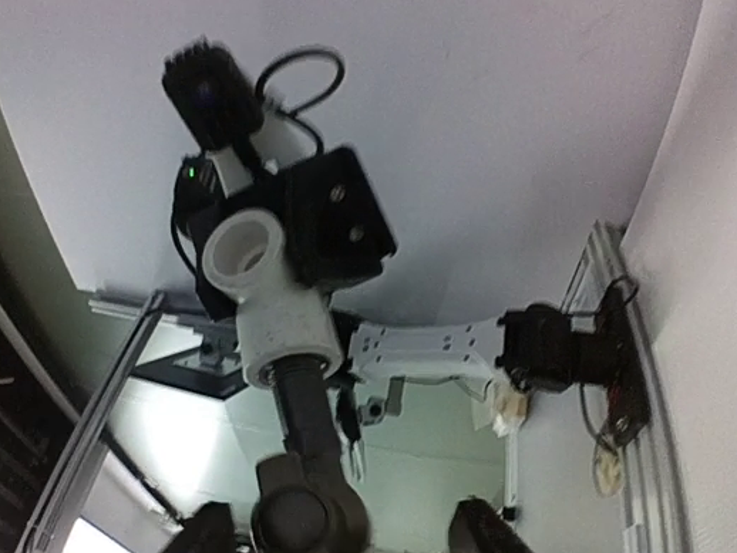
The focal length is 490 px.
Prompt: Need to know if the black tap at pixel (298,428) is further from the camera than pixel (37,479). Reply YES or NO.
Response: NO

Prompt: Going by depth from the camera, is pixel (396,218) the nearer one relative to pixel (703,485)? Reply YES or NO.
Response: NO

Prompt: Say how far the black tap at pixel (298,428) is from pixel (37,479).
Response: 113.2 inches

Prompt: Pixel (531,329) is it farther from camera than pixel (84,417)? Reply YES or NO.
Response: NO

